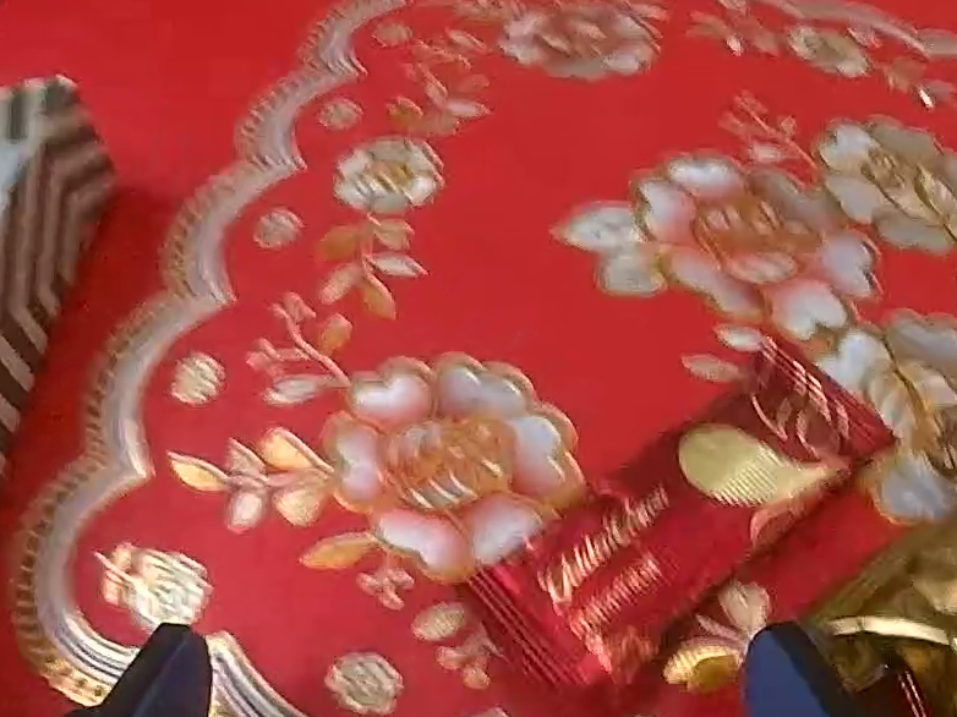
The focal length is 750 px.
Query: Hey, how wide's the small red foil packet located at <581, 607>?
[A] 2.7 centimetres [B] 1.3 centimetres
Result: A
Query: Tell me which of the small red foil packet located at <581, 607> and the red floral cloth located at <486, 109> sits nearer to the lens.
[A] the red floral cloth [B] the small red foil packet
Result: B
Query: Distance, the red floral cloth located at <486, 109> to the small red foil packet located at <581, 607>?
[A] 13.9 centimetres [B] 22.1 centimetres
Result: A
